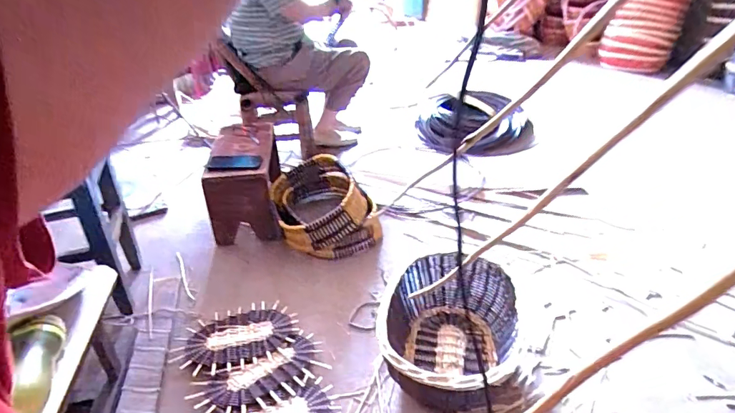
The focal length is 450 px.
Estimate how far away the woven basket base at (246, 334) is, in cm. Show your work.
Opposite edges: (183, 349), (295, 324)
True size ≈ 28.5 cm
Size in the image = √((295 - 183)² + (349 - 324)²) = 115 px
Depth = focal length × true size / size in the image = 450 × 28.5 / 115 = 111.5 cm
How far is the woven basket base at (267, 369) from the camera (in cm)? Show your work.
Opposite edges: (206, 396), (315, 349)
True size ≈ 26.7 cm
Size in the image = √((315 - 206)² + (396 - 349)²) = 119 px
Depth = focal length × true size / size in the image = 450 × 26.7 / 119 = 101.0 cm
